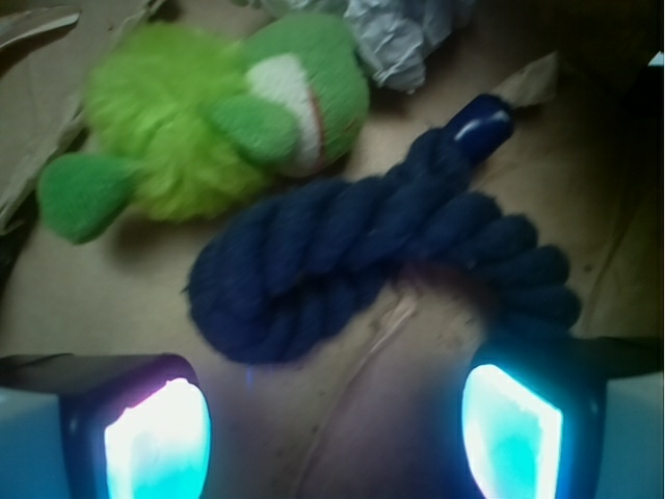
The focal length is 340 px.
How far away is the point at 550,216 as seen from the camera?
10.8 cm

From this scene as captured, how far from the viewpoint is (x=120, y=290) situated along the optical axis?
4.07 inches

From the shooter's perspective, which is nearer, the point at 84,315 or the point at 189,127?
the point at 189,127

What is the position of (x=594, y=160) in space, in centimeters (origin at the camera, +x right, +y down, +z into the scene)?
(9.4, -3.2, 10.8)

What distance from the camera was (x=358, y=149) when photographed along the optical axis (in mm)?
107

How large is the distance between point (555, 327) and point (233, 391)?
8.8 centimetres

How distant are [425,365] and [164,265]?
0.09 m

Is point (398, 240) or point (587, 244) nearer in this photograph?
point (398, 240)

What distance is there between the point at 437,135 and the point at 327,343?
0.07 m

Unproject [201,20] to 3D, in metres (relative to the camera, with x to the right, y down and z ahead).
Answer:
(-0.040, -0.082, 0.115)

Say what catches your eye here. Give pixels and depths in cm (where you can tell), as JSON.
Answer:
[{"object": "glossy blue cap", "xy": [478, 120], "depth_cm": 8.5}, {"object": "blue rope", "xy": [353, 260]}]

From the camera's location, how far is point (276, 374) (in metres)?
0.10

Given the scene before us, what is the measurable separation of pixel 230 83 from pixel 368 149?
2.01 inches

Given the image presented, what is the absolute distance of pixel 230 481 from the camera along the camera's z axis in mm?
96

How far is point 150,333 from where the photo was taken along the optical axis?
0.334 ft

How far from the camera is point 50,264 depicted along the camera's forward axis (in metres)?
0.10

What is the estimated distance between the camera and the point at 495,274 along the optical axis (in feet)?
0.26
